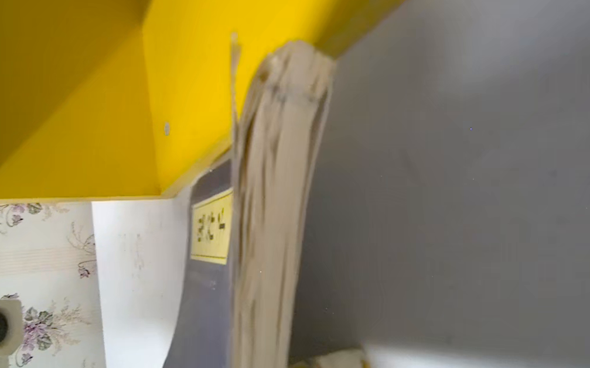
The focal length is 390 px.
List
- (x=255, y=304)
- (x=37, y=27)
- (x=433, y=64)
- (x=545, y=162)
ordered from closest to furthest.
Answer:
(x=255, y=304), (x=545, y=162), (x=433, y=64), (x=37, y=27)

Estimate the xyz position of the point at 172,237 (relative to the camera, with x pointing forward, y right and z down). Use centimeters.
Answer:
(29.4, -9.6, 4.0)

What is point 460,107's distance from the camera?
113 mm

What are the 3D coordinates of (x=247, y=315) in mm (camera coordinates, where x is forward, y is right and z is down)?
(73, -9, 24)

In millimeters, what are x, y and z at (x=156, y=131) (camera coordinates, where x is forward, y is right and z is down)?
(285, -103, -35)

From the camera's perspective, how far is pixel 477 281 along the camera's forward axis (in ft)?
0.35

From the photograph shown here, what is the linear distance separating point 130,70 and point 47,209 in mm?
490

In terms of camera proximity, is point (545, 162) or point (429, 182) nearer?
point (545, 162)

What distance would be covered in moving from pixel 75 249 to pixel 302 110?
2.335 ft

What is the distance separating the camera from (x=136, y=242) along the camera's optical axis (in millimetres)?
395

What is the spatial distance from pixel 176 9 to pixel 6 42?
113 mm

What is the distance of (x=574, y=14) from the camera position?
94 millimetres

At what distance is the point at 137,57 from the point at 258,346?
0.28 m

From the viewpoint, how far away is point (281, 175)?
76 millimetres

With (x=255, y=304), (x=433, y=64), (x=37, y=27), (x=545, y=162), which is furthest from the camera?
(x=37, y=27)

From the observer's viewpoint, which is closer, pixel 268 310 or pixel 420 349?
pixel 268 310

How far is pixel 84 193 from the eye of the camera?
249mm

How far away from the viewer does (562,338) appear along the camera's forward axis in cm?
9.3

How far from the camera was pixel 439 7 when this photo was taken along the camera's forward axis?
0.390ft

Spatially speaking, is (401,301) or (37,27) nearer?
(401,301)

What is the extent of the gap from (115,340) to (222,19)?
471mm

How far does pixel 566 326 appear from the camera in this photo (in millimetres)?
92

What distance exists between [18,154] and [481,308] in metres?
0.26
